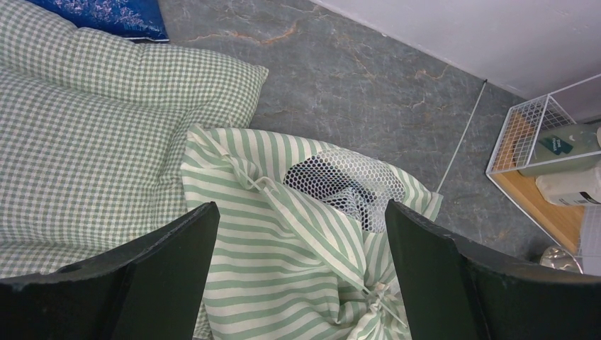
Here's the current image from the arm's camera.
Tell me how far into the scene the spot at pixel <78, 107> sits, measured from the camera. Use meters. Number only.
0.323

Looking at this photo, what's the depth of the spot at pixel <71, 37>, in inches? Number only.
13.0

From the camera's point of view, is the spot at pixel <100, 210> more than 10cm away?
yep

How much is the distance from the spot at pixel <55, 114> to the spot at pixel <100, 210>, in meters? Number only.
0.109

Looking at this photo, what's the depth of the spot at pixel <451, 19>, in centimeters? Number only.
53.7

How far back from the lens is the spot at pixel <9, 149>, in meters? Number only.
0.291

